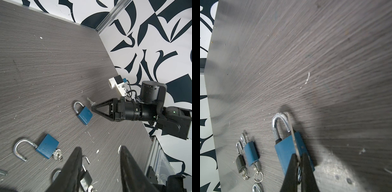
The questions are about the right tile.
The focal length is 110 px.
Q: Range to the key at pixel (x=292, y=136)?
A: Approximately 111 mm.
Q: Depth of the spot at pixel (x=245, y=129) from the viewer?
A: 249 mm from the camera.
Q: Tell me the distance from the viewpoint to the spot at pixel (x=259, y=70).
A: It's roughly 179 mm from the lens.
Q: Find which of the spot at pixel (x=303, y=140) and the spot at pixel (x=361, y=151) lies farther from the camera.
A: Looks like the spot at pixel (x=303, y=140).
Q: camera to the spot at pixel (x=274, y=161) distance pls
A: Estimated at 166 mm.
Q: what depth is the spot at pixel (x=281, y=87) at
A: 140 mm.
Q: Could you tell me how far apart the spot at pixel (x=303, y=140) and the key at pixel (x=292, y=136) really are?
A: Close to 15 mm.
